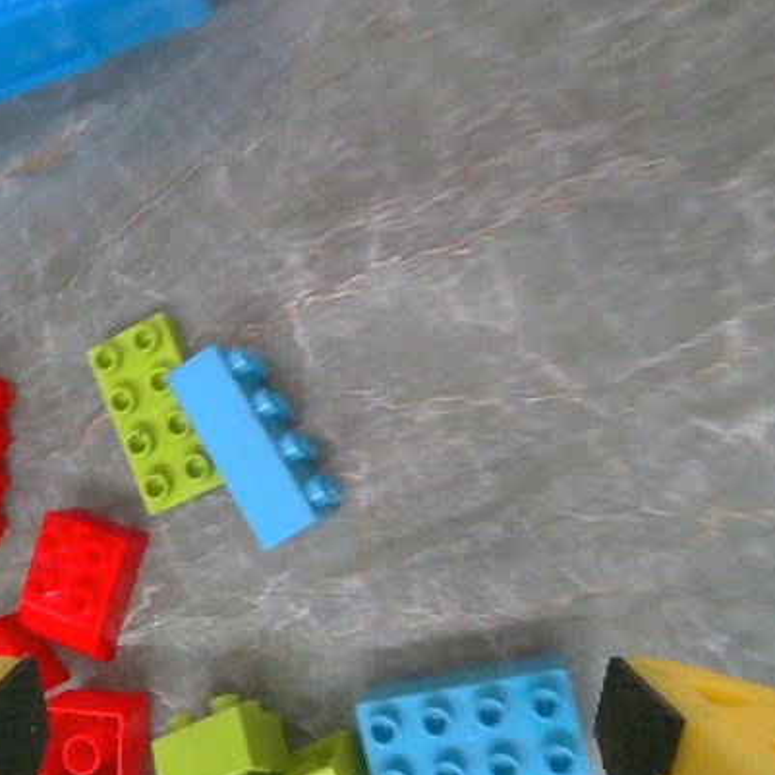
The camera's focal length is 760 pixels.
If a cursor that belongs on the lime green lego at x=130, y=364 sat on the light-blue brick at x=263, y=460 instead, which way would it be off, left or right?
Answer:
right
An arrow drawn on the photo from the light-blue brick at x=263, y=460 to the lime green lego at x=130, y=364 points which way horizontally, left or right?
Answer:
left
